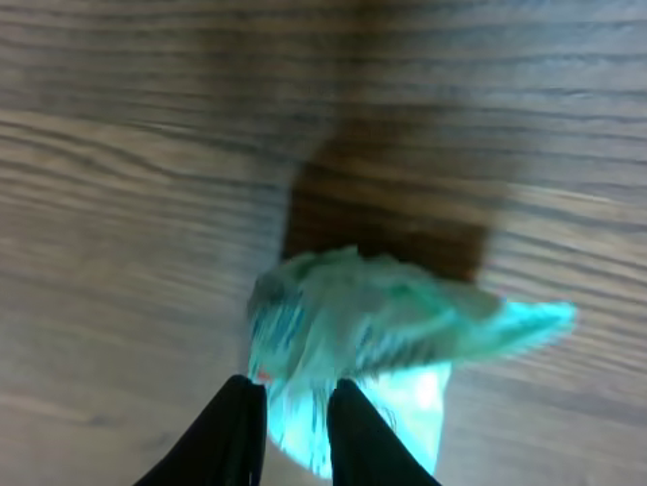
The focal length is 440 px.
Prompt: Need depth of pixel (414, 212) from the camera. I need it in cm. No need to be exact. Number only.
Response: 13

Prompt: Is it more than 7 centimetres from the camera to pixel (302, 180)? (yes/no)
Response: Yes.

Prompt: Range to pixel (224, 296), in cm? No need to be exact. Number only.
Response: 16

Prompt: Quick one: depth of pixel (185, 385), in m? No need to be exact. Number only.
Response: 0.19

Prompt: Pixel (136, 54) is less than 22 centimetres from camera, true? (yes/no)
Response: Yes.

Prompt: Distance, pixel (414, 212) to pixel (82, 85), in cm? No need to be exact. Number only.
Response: 11

